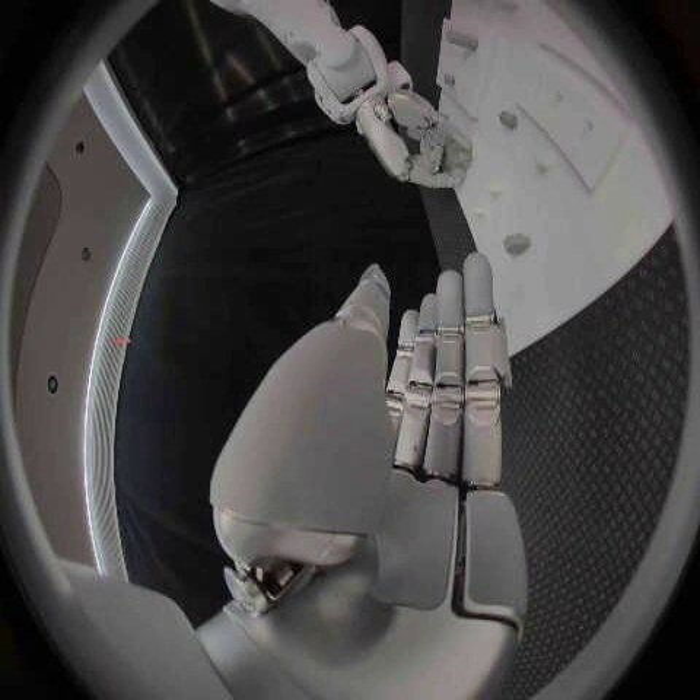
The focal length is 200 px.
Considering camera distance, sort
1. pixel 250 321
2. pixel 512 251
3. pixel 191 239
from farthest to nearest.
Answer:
pixel 191 239 > pixel 250 321 > pixel 512 251

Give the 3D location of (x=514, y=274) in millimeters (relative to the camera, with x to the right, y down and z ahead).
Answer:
(180, -68, 174)

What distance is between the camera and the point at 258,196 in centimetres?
101.5

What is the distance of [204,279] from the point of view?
87.1 centimetres

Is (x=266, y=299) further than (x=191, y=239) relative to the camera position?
No

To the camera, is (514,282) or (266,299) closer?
(514,282)

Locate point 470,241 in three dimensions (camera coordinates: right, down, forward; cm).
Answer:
(17.8, -13.2, 25.5)

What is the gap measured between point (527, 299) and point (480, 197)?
0.13 metres

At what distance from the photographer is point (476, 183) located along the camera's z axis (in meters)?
0.20

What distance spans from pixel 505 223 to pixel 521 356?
0.12 metres

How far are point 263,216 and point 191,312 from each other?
0.56 meters

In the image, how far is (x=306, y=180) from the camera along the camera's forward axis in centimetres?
98.4

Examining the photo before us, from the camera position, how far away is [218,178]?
1194mm

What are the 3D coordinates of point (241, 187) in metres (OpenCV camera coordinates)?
(-0.775, -0.907, 1.082)

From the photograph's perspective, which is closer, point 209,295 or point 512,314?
point 512,314

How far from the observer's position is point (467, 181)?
22.5cm

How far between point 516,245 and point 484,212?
0.286ft

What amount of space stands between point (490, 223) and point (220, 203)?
156.5 centimetres

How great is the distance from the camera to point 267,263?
0.84 metres

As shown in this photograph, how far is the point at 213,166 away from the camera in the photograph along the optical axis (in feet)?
3.91

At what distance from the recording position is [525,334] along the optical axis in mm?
168

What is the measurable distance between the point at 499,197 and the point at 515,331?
0.13 meters

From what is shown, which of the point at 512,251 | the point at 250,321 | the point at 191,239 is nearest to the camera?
the point at 512,251
